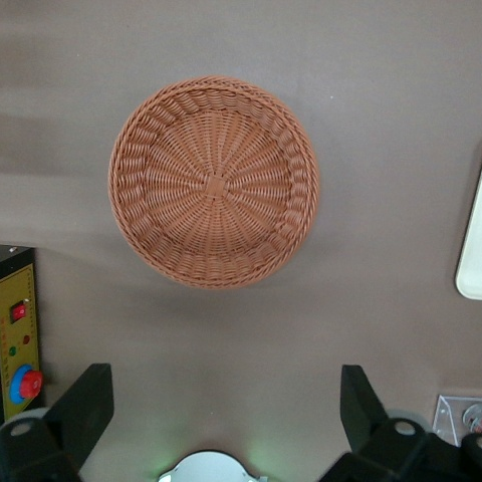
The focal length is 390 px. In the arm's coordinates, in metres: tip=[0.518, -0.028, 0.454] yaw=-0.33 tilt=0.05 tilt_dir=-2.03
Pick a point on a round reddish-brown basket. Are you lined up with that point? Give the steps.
Round reddish-brown basket: at (214, 184)
Where the gripper would land: (250, 219)
Gap right in the picture: about -0.053 m
Gap up in the picture: about 0.054 m
Picture right, in the arm's axes = (cos(yaw), sin(yaw)) = (cos(-0.33), sin(-0.33)) = (0.946, -0.324)
Picture up, in the arm's axes = (-sin(yaw), cos(yaw)) = (0.324, 0.946)
Move = gap right * picture right + gap up * picture up = -0.053 * (0.946, -0.324) + 0.054 * (0.324, 0.946) = (-0.033, 0.068) m
Target = tip + move = (0.518, -0.028) + (-0.033, 0.068) = (0.485, 0.040) m
Length of the move = sqrt((-0.033)^2 + 0.068^2) = 0.076 m
Lined up (within 0.02 m)? 0.076 >= 0.02, so no
